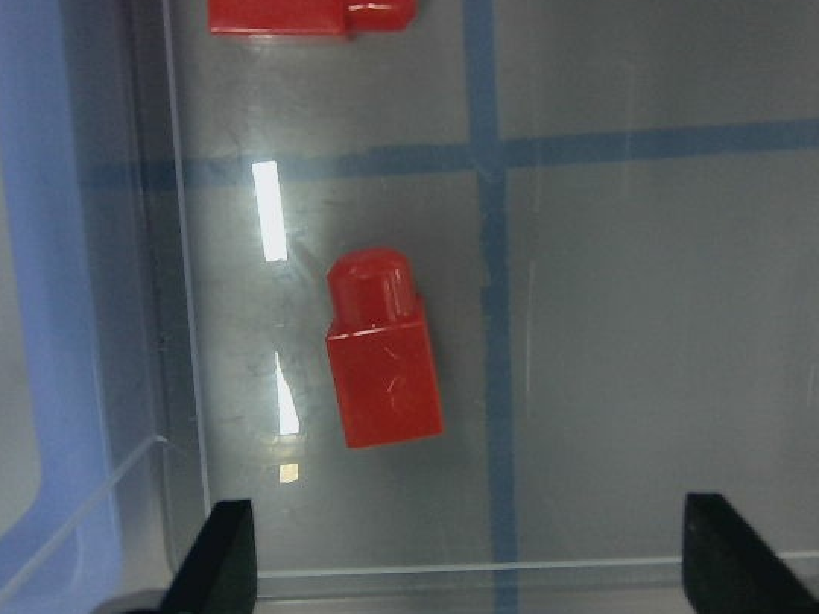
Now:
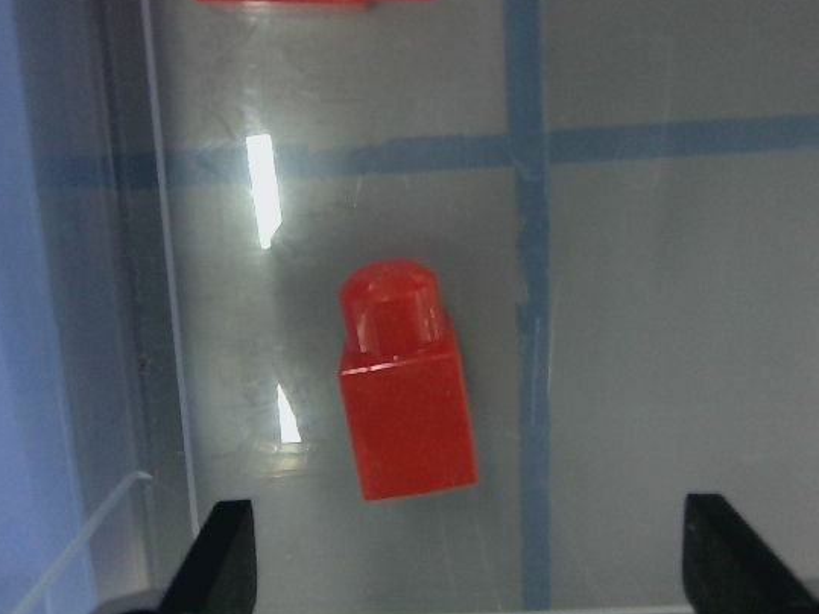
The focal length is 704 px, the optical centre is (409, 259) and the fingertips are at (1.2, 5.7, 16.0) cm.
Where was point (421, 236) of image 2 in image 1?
[397, 229]
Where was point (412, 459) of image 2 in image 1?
[387, 411]
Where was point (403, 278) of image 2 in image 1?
[379, 261]
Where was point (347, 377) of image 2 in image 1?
[332, 342]
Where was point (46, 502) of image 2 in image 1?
[83, 446]
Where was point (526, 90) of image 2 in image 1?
[485, 105]
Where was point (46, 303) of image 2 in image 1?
[86, 281]
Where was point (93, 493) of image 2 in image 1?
[119, 446]
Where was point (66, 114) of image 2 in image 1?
[103, 128]
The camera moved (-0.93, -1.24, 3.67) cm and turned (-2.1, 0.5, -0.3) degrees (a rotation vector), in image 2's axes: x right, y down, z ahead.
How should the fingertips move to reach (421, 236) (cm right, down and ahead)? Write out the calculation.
Same point in image 1: (397, 229)
Lens distortion: small
With the camera's turn undone = (397, 229) rotated by (2.1, -0.5, 0.3) degrees = (391, 203)
Parallax in y = 203 - 236 = -33 px
Pixels from centre = 203 - 259 = -56 px
Depth = (focal length · move down - pixels from centre · move ahead) / parallax = (704 · (-1.24) - (-56) · 3.67) / (-33) = (-872.96 - (-205.52)) / (-33) = -667.44 / (-33) = 20.2 cm
Right of the camera = (x - centre x) · depth / focal length = (421 - 409) · 20.2 / 704 = 0.3 cm
Down from the camera = (y - centre y) · depth / focal length = (236 - 259) · 20.2 / 704 = -0.7 cm
From the fingertips = (right, down, depth) - fingertips = (0.3, -0.7, 20.2) - (1.2, 5.7, 16.0) = (-0.9, -6.4, 4.2) cm
If I closed now, would that point be between the fingertips? no
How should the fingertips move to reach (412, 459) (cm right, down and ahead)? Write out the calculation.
Same point in image 1: (387, 411)
Lens distortion: small
With the camera's turn undone = (387, 411) rotated by (2.1, -0.5, 0.3) degrees = (380, 384)
Parallax in y = 384 - 459 = -75 px
Pixels from centre = 384 - 259 = 125 px
Depth = (focal length · move down - pixels from centre · move ahead) / parallax = (704 · (-1.24) - 125 · 3.67) / (-75) = (-872.96 - 458.75) / (-75) = -1331.71 / (-75) = 17.8 cm
Right of the camera = (x - centre x) · depth / focal length = (412 - 409) · 17.8 / 704 = 0.1 cm
Down from the camera = (y - centre y) · depth / focal length = (459 - 259) · 17.8 / 704 = 5.1 cm
From the fingertips = (right, down, depth) - fingertips = (0.1, 5.1, 17.8) - (1.2, 5.7, 16.0) = (-1.1, -0.6, 1.8) cm
If I closed now, would that point be between the fingertips? no
